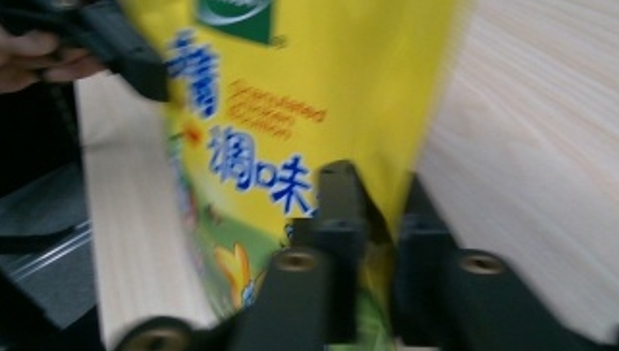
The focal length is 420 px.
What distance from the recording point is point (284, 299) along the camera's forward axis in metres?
0.06

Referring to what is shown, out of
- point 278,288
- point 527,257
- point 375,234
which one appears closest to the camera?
point 278,288

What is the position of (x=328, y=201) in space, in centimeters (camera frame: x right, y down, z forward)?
(0.4, 0.5, 8.6)

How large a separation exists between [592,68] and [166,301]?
0.931ft

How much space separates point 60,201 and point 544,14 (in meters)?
1.51

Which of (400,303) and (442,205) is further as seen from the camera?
(442,205)

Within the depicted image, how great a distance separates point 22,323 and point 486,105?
0.53m

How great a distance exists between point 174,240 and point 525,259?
0.653 feet

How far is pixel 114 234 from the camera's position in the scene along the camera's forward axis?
0.29 metres

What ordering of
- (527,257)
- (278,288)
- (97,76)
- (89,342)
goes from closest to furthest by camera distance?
(278,288)
(527,257)
(89,342)
(97,76)

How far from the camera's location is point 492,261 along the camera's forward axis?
0.07 m

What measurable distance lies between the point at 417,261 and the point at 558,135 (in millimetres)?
190

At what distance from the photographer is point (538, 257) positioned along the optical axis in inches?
7.43

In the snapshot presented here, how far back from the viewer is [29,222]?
139.5 centimetres

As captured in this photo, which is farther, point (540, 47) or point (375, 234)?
point (540, 47)

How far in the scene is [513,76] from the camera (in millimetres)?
258

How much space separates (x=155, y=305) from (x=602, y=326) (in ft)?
0.72

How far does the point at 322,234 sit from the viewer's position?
7.6 centimetres

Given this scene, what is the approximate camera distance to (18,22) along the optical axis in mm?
168

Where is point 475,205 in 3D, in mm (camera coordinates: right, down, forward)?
(86, 15, 214)

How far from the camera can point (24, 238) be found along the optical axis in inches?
51.52

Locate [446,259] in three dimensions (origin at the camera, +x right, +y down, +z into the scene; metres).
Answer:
(0.024, 0.015, 0.072)
